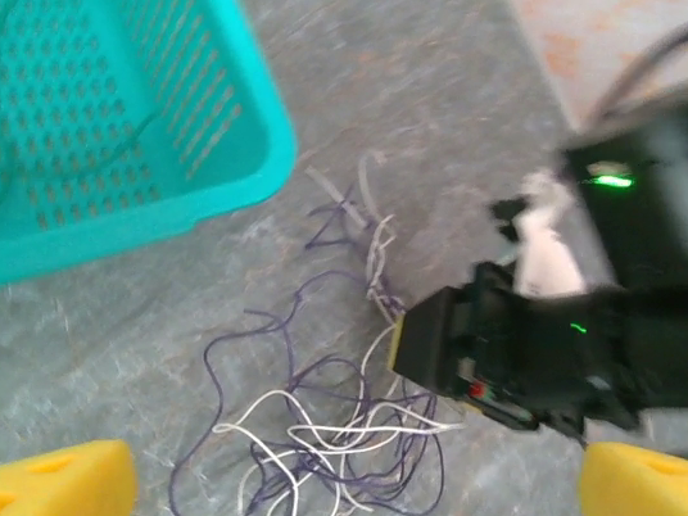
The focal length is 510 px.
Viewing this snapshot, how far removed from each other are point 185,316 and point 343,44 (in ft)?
0.84

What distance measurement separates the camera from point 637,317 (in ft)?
0.64

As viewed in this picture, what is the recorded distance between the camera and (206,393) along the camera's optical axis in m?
0.29

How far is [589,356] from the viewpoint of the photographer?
0.21 metres

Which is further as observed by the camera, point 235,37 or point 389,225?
point 389,225

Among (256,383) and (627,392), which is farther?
(256,383)

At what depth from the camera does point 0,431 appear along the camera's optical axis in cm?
24.9

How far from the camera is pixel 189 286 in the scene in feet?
1.01

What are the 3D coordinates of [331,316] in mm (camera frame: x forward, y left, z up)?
(343, 8, -40)

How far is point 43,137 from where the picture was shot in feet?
0.97

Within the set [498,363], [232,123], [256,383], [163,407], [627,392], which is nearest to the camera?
[627,392]

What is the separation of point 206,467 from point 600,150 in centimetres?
25.3

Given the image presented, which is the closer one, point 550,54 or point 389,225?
point 389,225

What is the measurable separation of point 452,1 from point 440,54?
7.0cm

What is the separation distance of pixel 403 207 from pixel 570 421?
199 millimetres

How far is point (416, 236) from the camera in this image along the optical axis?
0.39 meters

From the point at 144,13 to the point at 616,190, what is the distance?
0.28 meters

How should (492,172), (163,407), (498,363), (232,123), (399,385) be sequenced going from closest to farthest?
(498,363) → (232,123) → (163,407) → (399,385) → (492,172)

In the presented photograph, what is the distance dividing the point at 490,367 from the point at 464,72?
32.9 centimetres

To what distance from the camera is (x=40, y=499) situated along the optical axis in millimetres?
69

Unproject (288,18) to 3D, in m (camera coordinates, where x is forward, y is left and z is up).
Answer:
(0.402, 0.044, 0.188)

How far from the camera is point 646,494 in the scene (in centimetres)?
7.3

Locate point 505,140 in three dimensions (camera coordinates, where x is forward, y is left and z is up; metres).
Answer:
(0.467, -0.149, 0.108)
